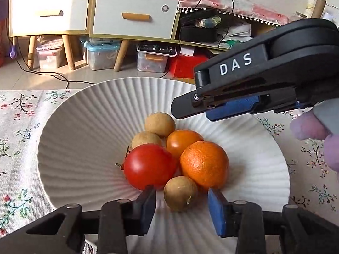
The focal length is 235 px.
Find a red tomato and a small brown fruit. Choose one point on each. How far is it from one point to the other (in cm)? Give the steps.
Red tomato: pixel (149, 166), depth ≈ 17.0 cm
Small brown fruit: pixel (180, 193), depth ≈ 16.2 cm
Offset in the image plane ≈ 2.9 cm
Depth offset = 17.0 - 16.2 = 0.8 cm
Straight-line distance = √(offset in the image plane² + depth offset²) = √(2.9² + 0.8²) = 3.0 cm
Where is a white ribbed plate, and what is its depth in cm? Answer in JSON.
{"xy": [78, 137], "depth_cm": 18.7}
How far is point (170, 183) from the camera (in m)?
0.167
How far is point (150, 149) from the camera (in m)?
0.178
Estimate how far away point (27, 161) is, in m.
0.181
